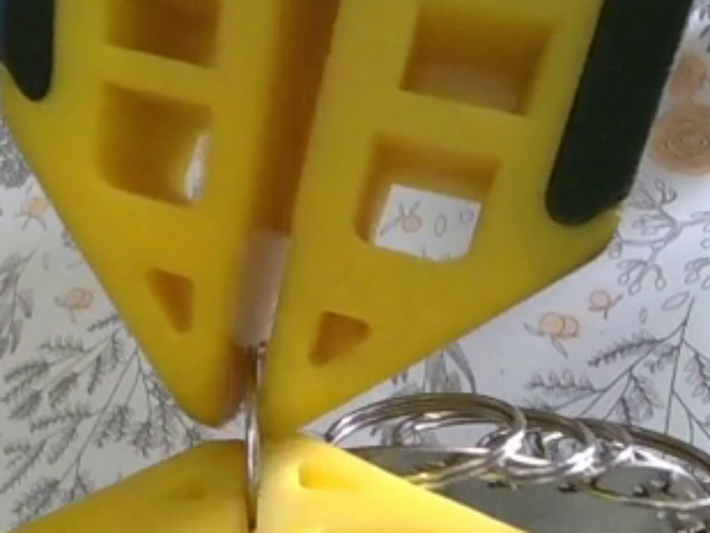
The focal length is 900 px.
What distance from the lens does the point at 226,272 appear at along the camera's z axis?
0.262ft

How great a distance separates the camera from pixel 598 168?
0.072 metres

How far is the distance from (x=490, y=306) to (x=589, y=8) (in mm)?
25

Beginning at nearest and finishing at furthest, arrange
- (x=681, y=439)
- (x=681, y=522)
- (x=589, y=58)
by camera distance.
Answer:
(x=589, y=58)
(x=681, y=522)
(x=681, y=439)

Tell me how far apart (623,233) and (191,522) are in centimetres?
31.3

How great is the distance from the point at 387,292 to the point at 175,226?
20 mm

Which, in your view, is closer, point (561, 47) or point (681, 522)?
point (561, 47)

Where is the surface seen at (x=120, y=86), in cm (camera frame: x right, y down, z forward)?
(-2.1, -1.6, 7.6)

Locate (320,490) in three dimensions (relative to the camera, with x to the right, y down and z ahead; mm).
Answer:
(-3, 19, 81)

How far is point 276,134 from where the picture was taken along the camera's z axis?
80 mm

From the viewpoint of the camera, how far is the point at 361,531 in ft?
0.247

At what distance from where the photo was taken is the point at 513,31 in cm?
7.1

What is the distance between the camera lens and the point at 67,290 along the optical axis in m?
0.397

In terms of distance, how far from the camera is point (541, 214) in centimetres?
7.4

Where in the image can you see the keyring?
(541, 458)

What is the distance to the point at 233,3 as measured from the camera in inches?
2.84

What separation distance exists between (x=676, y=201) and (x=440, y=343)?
1.030 feet

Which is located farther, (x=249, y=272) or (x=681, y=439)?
(x=681, y=439)
